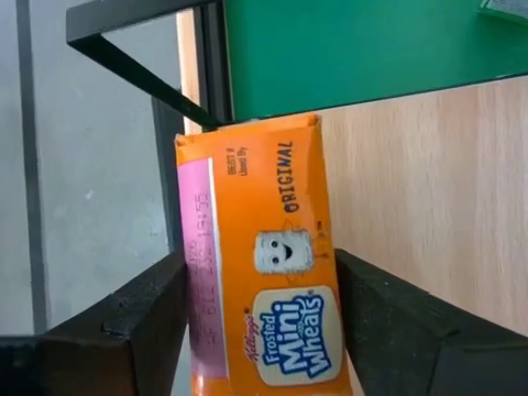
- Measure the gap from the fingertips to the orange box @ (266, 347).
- 3.0 cm
